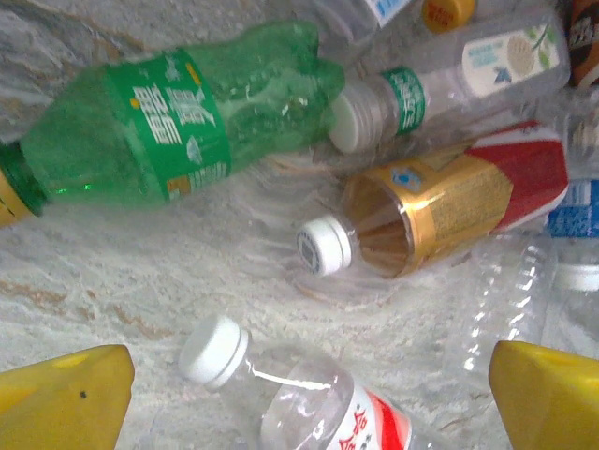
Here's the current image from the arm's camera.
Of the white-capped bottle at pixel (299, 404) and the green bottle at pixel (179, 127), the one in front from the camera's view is the green bottle.
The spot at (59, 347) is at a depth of 17.4 centimeters.
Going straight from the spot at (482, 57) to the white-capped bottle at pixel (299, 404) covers 21.5 centimeters.
